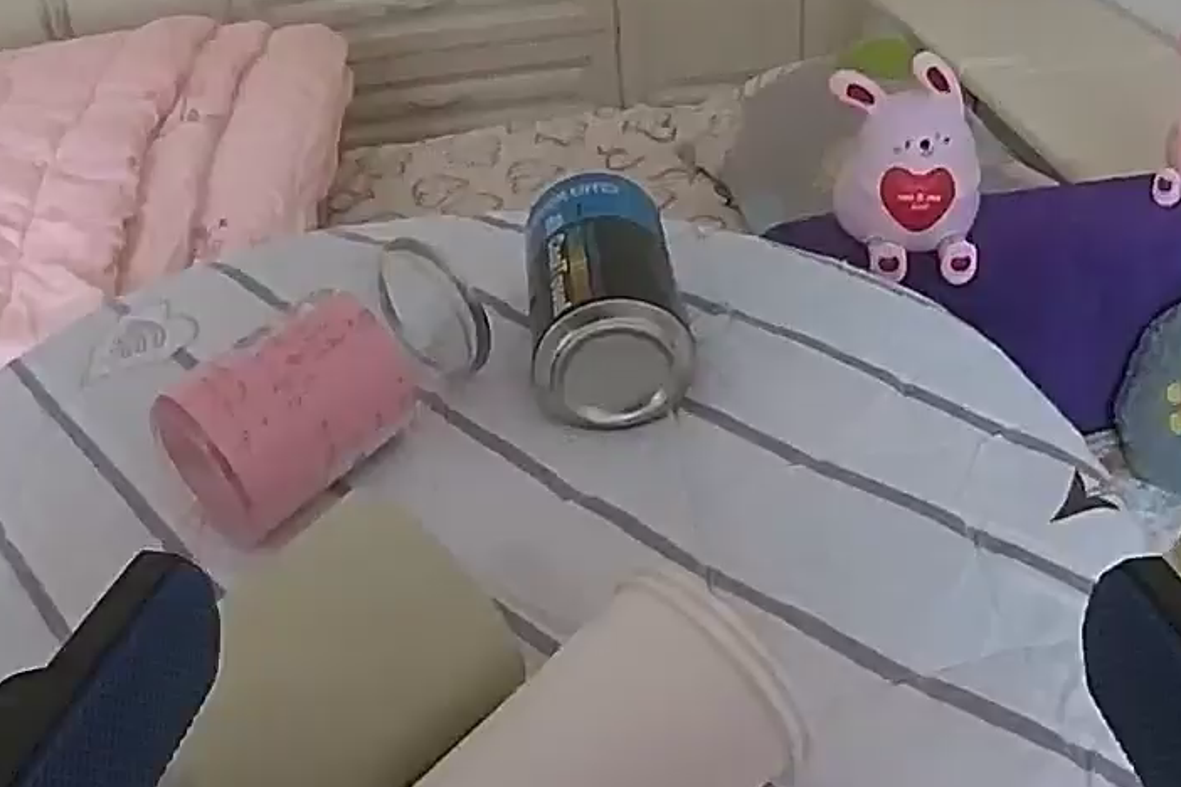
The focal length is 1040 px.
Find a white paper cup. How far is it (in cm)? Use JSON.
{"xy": [660, 717], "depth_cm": 24.3}
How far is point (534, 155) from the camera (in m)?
1.671
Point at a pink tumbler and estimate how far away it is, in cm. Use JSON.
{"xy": [286, 412], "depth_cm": 36.6}
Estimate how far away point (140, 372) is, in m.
0.474
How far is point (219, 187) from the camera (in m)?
1.179
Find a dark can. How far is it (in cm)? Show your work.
Pixel: (613, 337)
Edges: (530, 304), (678, 297)
Size in the image = sqrt((678 - 530)**2 + (304 - 297)**2) = 148 px
Physical size ~ 6.0 cm
Depth = focal length * physical size / size in the image = 1040 * 6.0 / 148 = 42.2 cm
